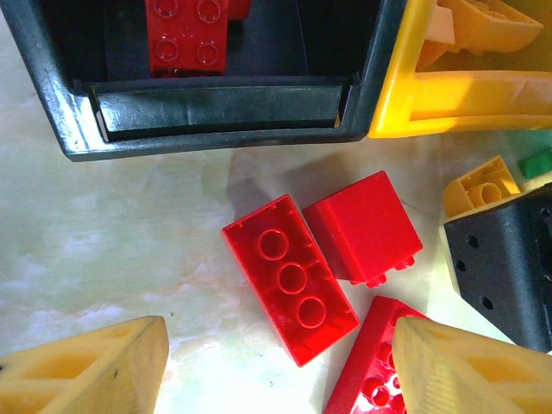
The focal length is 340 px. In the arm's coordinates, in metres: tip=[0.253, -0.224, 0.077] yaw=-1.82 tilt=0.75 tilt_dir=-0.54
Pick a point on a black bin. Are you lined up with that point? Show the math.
Black bin: at (215, 103)
Where the gripper would land, going straight down: (245, 297)
Gap right in the image ≈ -0.019 m
Gap up in the image ≈ 0.071 m
Image right, in the arm's axes = (cos(yaw), sin(yaw)) = (cos(-1.82), sin(-1.82)) = (-0.247, -0.969)
Image up, in the arm's axes = (-sin(yaw), cos(yaw)) = (0.969, -0.247)
Move = gap right × image right + gap up × image up = -0.019 × (-0.247, -0.969) + 0.071 × (0.969, -0.247) = (0.073, 0.001) m
Goal = tip + move = (0.253, -0.224) + (0.073, 0.001) = (0.326, -0.223) m
Length of the move = √(0.073² + 0.001²) = 0.073 m
Lined up (within 0.02 m)? 0.073 ≥ 0.02, so no
